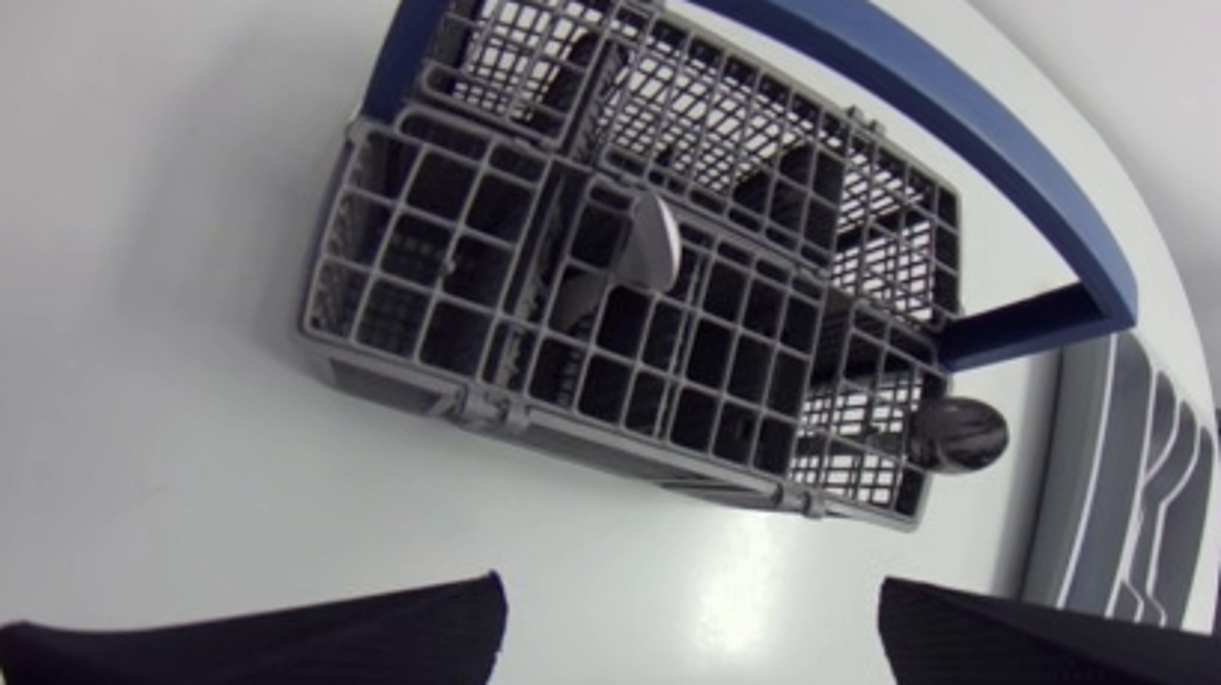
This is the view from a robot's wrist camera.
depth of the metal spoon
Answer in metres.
0.227 meters
